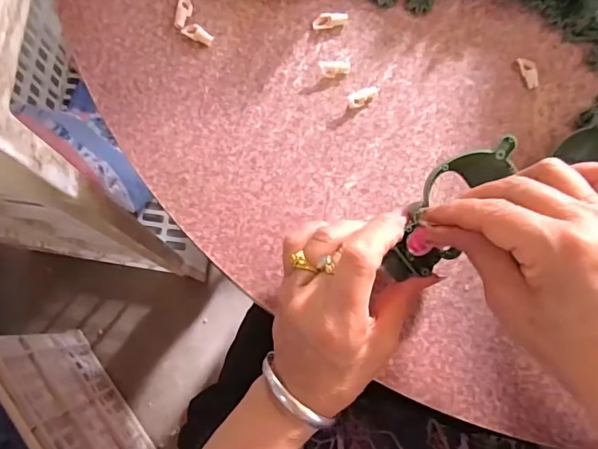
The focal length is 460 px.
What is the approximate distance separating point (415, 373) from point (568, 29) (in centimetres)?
28.0

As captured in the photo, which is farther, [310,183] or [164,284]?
[164,284]

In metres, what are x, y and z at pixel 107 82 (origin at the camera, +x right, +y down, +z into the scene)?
(-0.144, -0.105, 0.331)

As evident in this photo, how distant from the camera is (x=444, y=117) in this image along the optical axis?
35.5 cm

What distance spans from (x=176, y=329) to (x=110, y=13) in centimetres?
80.8

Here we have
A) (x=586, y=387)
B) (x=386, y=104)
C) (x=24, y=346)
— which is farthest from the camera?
(x=24, y=346)

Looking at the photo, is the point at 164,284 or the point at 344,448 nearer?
the point at 344,448

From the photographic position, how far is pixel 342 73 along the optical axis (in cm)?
34.9

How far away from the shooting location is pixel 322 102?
0.35 m

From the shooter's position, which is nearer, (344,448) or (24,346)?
(344,448)

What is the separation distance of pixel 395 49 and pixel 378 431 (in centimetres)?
29.2

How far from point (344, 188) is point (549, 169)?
12.4 centimetres

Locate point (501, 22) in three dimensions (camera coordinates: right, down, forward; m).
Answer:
(0.149, -0.151, 0.375)

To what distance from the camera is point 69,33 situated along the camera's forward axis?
13.26 inches

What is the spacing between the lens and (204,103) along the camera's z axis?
33.7 centimetres

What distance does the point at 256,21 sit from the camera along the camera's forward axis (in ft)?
1.16

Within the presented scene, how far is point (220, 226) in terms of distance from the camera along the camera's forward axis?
31.9 centimetres

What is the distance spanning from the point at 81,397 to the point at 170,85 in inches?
28.37

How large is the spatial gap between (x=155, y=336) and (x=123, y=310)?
0.314 feet

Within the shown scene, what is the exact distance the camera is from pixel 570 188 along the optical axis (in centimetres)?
25.2

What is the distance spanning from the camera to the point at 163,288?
1021 millimetres

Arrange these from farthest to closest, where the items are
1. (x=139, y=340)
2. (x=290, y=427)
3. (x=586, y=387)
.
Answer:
(x=139, y=340), (x=290, y=427), (x=586, y=387)

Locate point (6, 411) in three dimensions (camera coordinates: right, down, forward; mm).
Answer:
(-395, 251, 559)
